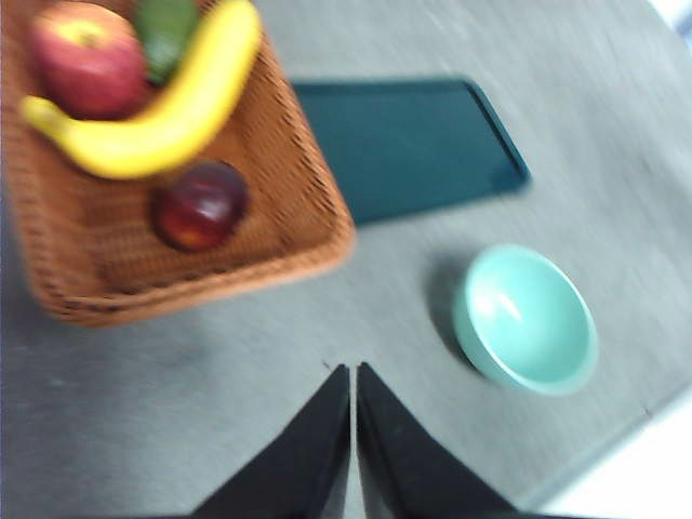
Shift needed to aim at the green fruit located at (165, 32), excluding any forward motion? I need it in m. Number only. Positive means left and down.
Answer:
[0.142, -0.101]
Work out how far the green fruit located at (165, 32) is from the camera's viewpoint. I need it in m. Number only.
Answer:
0.369
